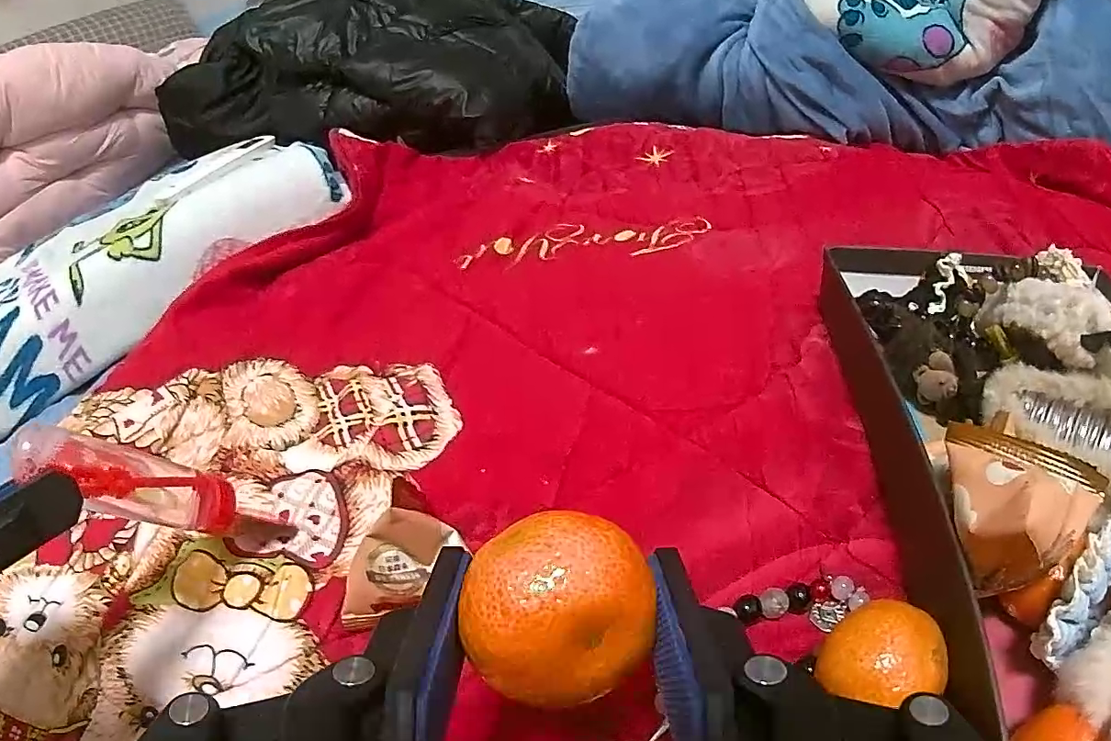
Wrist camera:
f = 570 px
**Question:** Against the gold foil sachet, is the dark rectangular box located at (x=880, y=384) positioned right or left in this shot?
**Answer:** Right

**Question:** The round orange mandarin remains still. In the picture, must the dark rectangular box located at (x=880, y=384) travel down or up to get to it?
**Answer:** Down

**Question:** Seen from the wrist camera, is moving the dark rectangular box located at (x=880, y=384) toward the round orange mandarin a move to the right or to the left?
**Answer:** Left

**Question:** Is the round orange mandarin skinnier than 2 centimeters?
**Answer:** No

